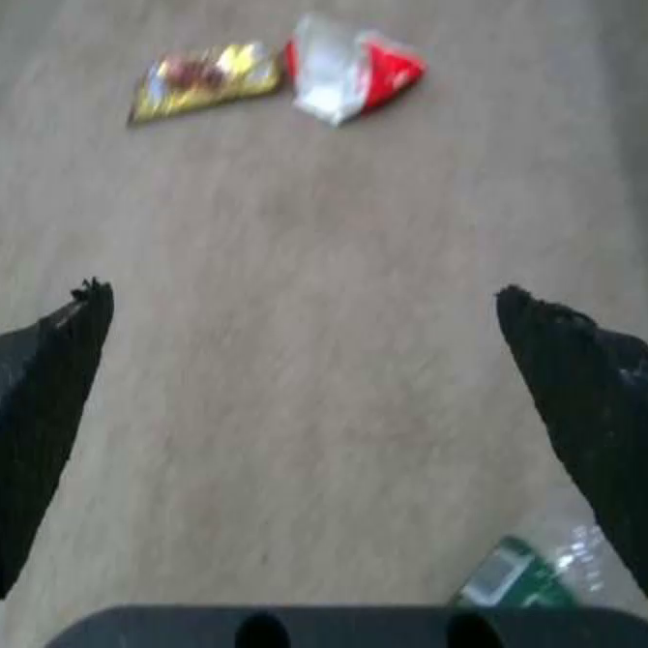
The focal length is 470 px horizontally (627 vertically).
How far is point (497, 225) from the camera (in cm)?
43.3
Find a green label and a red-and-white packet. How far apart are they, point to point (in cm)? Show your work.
Green label: at (515, 576), depth ≈ 25.8 cm
Red-and-white packet: at (346, 71), depth ≈ 52.3 cm
Difference across the image ≈ 31.0 cm
Depth difference = 52.3 - 25.8 = 26.5 cm
Distance = √(difference across the image² + depth difference²) = √(31.0² + 26.5²) = 40.8 cm
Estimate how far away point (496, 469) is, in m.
0.34
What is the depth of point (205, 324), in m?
0.45
